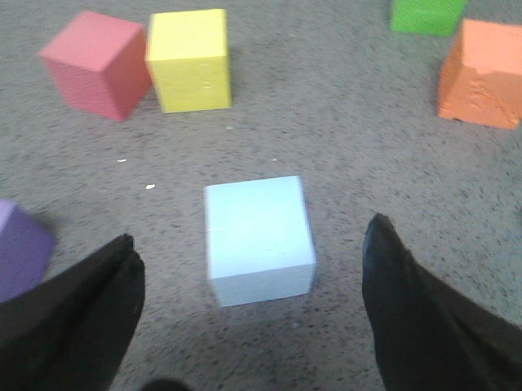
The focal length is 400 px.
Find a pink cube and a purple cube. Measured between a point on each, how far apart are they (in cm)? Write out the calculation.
Pink cube: at (93, 60), depth ≈ 31.7 cm
Purple cube: at (26, 244), depth ≈ 26.3 cm
Offset in the image plane ≈ 13.7 cm
Depth offset = 31.7 - 26.3 = 5.4 cm
Straight-line distance = sqrt(offset in the image plane^2 + depth offset^2) = sqrt(13.7^2 + 5.4^2) = 14.7 cm
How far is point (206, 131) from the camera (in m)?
0.351
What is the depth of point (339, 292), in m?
0.271
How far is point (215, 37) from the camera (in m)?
0.325
